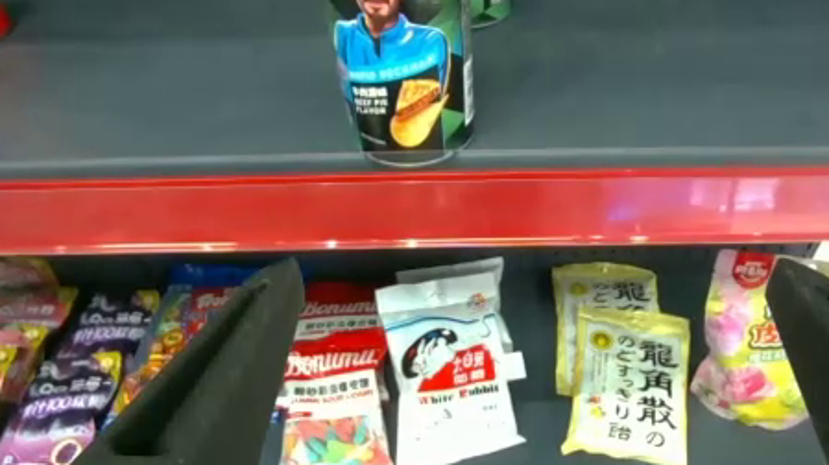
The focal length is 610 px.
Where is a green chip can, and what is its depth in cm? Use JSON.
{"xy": [399, 6], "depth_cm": 24.8}
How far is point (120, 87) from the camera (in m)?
0.373
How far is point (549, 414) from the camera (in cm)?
68.8
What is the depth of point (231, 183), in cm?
31.2
